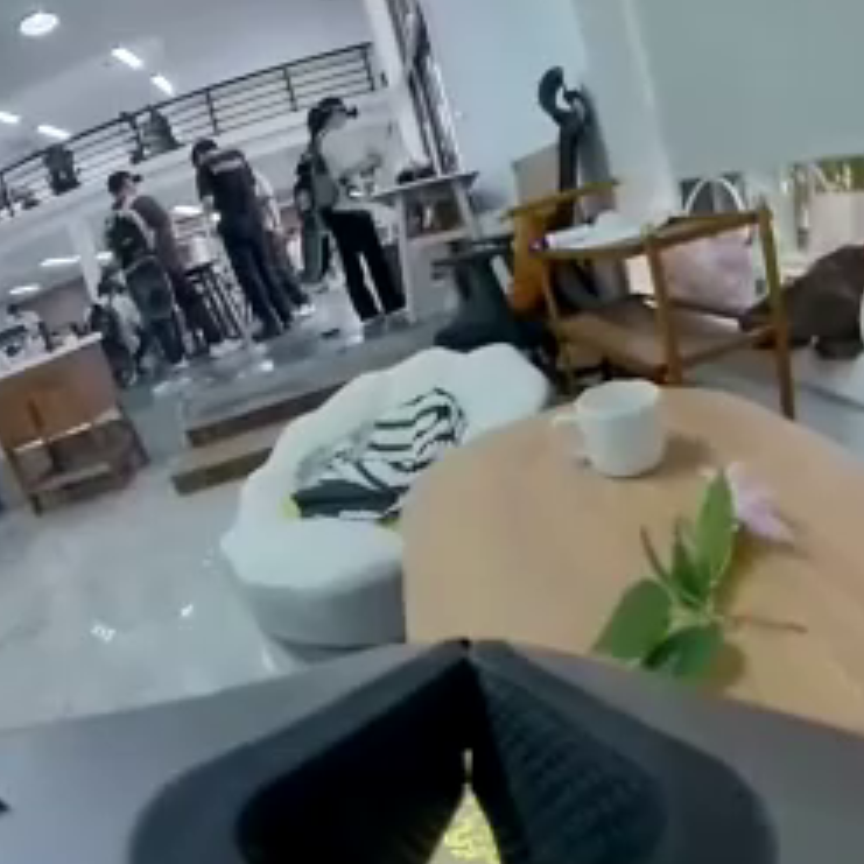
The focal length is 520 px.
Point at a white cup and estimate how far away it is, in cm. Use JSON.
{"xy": [620, 432], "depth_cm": 57.5}
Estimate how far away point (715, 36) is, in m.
1.212
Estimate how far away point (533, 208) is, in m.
1.497
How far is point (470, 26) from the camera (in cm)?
256.2
